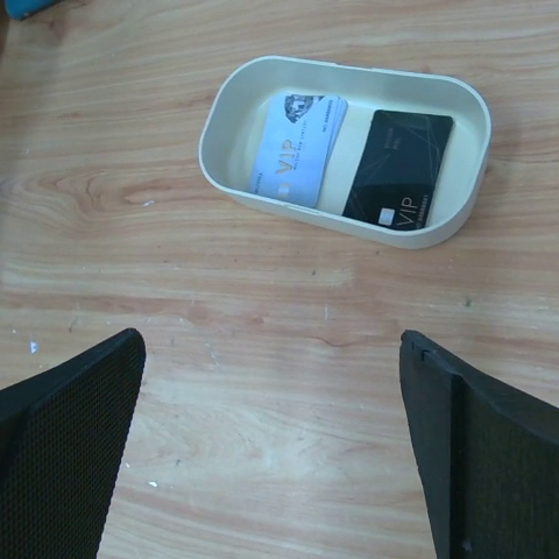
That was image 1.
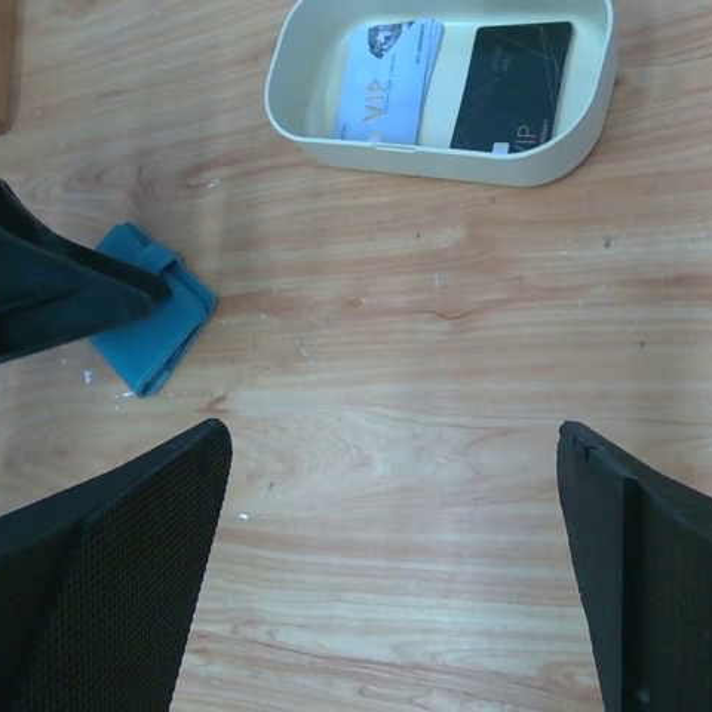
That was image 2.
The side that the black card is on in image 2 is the right.
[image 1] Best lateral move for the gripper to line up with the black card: right.
